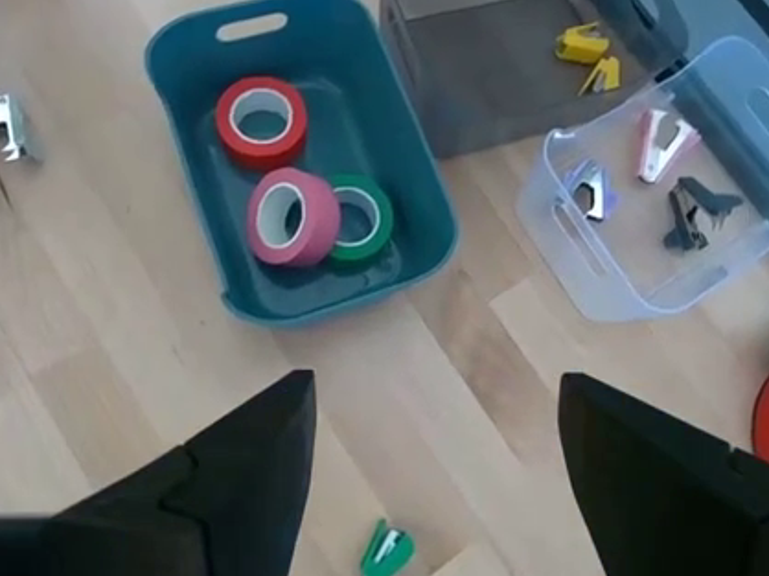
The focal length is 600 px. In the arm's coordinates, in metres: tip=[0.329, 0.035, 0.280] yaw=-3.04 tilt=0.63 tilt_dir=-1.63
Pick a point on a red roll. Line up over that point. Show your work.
Red roll: at (262, 118)
Going straight down, the gripper lands at: (350, 440)
Gap right in the image: about -0.068 m
Gap up in the image: about 0.223 m
Image right, in the arm's axes = (cos(yaw), sin(yaw)) = (cos(-3.04), sin(-3.04)) = (-0.995, -0.101)
Image up, in the arm's axes = (-sin(yaw), cos(yaw)) = (0.101, -0.995)
Move = gap right * image right + gap up * image up = -0.068 * (-0.995, -0.101) + 0.223 * (0.101, -0.995) = (0.090, -0.215) m
Target = tip + move = (0.329, 0.035) + (0.090, -0.215) = (0.419, -0.180) m
Distance to move = sqrt(0.090^2 + (-0.215)^2) = 0.233 m
Lined up already (within 0.02 m)? 0.233 >= 0.02, so no
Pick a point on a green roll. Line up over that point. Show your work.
Green roll: at (361, 223)
Going straight down, the gripper lands at: (350, 440)
Gap right in the image: about 0.005 m
Gap up in the image: about 0.150 m
Image right, in the arm's axes = (cos(yaw), sin(yaw)) = (cos(-3.04), sin(-3.04)) = (-0.995, -0.101)
Image up, in the arm's axes = (-sin(yaw), cos(yaw)) = (0.101, -0.995)
Move = gap right * image right + gap up * image up = 0.005 * (-0.995, -0.101) + 0.150 * (0.101, -0.995) = (0.010, -0.150) m
Target = tip + move = (0.329, 0.035) + (0.010, -0.150) = (0.339, -0.115) m
Distance to move = sqrt(0.010^2 + (-0.150)^2) = 0.150 m
Lined up already (within 0.02 m)? 0.150 >= 0.02, so no
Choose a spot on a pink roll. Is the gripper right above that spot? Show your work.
Pink roll: at (293, 216)
Going straight down, the gripper lands at: (350, 440)
Gap right in the image: about -0.042 m
Gap up in the image: about 0.146 m
Image right, in the arm's axes = (cos(yaw), sin(yaw)) = (cos(-3.04), sin(-3.04)) = (-0.995, -0.101)
Image up, in the arm's axes = (-sin(yaw), cos(yaw)) = (0.101, -0.995)
Move = gap right * image right + gap up * image up = -0.042 * (-0.995, -0.101) + 0.146 * (0.101, -0.995) = (0.057, -0.141) m
Target = tip + move = (0.329, 0.035) + (0.057, -0.141) = (0.386, -0.106) m
Distance to move = sqrt(0.057^2 + (-0.141)^2) = 0.152 m
Lined up (within 0.02 m)? 0.152 >= 0.02, so no
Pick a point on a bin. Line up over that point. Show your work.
Bin: at (298, 151)
Going straight down, the gripper lands at: (350, 440)
Gap right in the image: about -0.041 m
Gap up in the image: about 0.199 m
Image right, in the arm's axes = (cos(yaw), sin(yaw)) = (cos(-3.04), sin(-3.04)) = (-0.995, -0.101)
Image up, in the arm's axes = (-sin(yaw), cos(yaw)) = (0.101, -0.995)
Move = gap right * image right + gap up * image up = -0.041 * (-0.995, -0.101) + 0.199 * (0.101, -0.995) = (0.061, -0.194) m
Target = tip + move = (0.329, 0.035) + (0.061, -0.194) = (0.390, -0.159) m
Distance to move = sqrt(0.061^2 + (-0.194)^2) = 0.203 m
Lined up already (within 0.02 m)? 0.203 >= 0.02, so no
